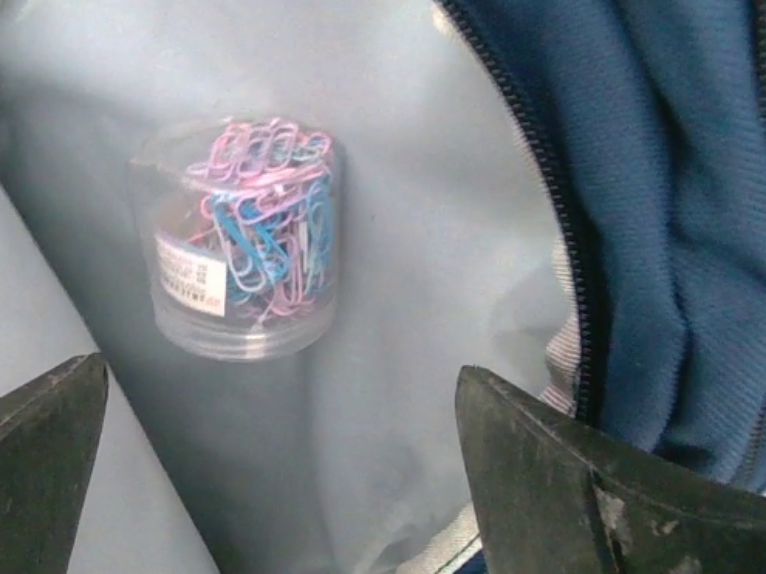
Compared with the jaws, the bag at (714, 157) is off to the right.
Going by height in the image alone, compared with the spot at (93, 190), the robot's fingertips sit lower.
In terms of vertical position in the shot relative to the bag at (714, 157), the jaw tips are further down.
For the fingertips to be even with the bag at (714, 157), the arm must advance 0.6 centimeters.
